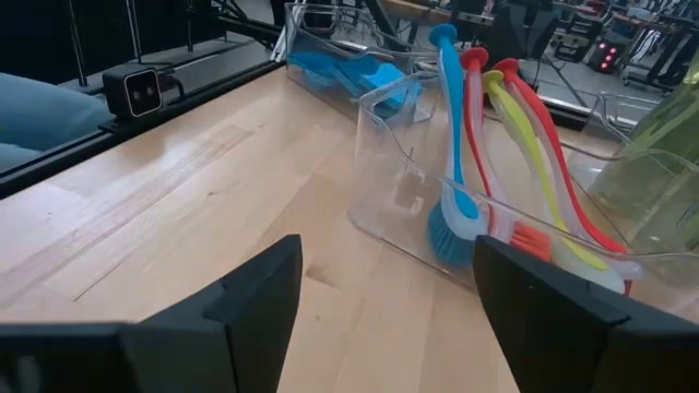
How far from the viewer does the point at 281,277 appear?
0.283 ft

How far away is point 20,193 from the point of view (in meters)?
0.25

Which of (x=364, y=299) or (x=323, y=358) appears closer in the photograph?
(x=323, y=358)

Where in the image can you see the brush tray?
[406, 205]

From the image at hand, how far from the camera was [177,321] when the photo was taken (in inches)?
2.29

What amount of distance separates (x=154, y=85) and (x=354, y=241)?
0.28m

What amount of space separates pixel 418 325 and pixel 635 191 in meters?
0.32

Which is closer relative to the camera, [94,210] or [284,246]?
[284,246]

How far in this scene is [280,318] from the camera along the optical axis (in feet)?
0.29

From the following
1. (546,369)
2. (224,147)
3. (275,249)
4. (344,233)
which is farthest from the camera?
(224,147)

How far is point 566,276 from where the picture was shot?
0.07 m

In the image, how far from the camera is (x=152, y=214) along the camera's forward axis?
0.841ft

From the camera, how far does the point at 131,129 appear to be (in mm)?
349

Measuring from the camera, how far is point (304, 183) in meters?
0.32

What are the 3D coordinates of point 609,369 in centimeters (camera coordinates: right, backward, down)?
(4.1, -5.5, 2.7)

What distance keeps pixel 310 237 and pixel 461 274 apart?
118mm

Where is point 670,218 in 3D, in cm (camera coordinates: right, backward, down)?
(30.8, -33.5, 2.4)
